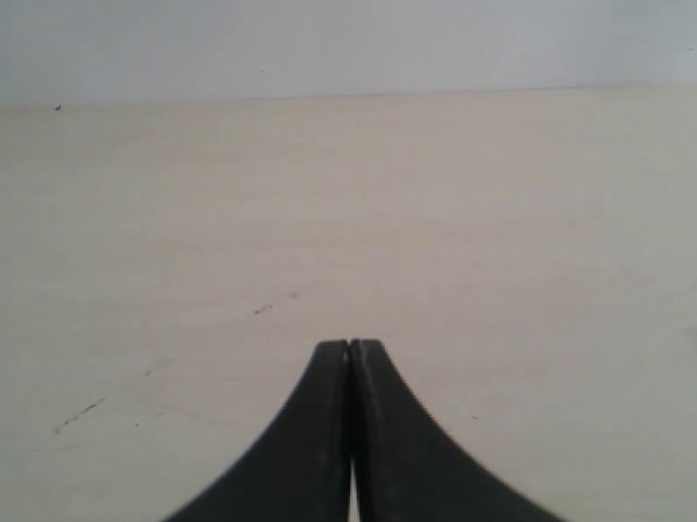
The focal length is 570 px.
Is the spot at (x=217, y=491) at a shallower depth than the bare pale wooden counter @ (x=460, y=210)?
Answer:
Yes.
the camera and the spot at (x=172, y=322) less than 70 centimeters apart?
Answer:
Yes.
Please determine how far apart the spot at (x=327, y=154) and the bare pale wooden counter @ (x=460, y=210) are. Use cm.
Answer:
About 15.1 centimeters.
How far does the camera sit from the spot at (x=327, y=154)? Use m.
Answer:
Approximately 0.549 meters.
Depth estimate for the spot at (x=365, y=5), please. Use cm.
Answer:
About 59.8 centimeters.
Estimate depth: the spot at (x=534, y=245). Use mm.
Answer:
That's 435 millimeters.
